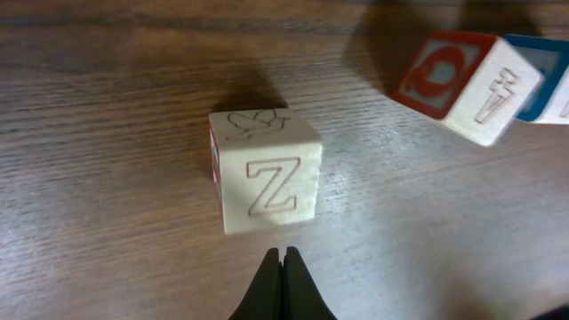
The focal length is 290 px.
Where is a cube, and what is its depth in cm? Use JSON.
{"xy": [265, 142], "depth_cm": 8.1}
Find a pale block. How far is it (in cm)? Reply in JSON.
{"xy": [544, 52], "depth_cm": 10.7}
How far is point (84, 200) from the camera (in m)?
0.10
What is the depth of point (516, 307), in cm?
28.4
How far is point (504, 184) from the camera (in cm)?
17.8
